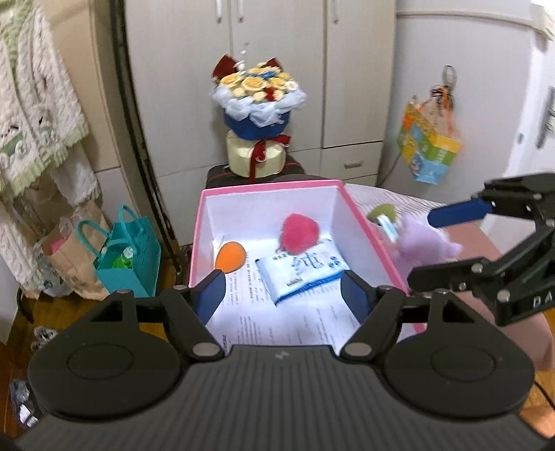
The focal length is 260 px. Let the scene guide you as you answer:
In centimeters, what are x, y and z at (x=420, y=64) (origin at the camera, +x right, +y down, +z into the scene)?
(57.1, -60.7, 80.8)

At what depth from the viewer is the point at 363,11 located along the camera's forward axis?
0.755 metres

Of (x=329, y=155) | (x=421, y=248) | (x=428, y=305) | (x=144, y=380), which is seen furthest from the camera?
(x=329, y=155)

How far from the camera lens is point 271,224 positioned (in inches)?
16.18

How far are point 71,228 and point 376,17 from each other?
4.875 feet

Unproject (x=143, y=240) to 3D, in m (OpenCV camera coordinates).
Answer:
(-0.525, 0.101, 0.891)

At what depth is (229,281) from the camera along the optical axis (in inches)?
14.32

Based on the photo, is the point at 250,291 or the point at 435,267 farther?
the point at 250,291

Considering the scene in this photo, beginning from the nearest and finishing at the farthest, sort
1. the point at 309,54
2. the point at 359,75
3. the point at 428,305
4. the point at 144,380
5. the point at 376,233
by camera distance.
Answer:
the point at 144,380 → the point at 428,305 → the point at 376,233 → the point at 309,54 → the point at 359,75

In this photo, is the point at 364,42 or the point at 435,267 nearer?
the point at 435,267

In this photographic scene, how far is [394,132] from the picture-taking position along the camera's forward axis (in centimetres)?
111.4

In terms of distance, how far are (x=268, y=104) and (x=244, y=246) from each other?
40.8 cm

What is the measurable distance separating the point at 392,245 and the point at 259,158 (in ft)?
1.733

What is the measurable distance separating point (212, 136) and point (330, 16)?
652 millimetres

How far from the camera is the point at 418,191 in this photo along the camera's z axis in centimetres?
101.3

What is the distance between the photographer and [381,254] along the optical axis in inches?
10.56

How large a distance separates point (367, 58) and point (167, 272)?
1287 mm

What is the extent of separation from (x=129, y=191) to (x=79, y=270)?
0.434 metres

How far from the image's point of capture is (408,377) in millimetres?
47

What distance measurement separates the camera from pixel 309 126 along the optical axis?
1017 mm

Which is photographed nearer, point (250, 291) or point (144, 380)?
point (144, 380)

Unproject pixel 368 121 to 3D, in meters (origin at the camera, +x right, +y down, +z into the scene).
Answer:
(0.403, -0.424, 1.081)

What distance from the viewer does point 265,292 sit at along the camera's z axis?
0.351 meters
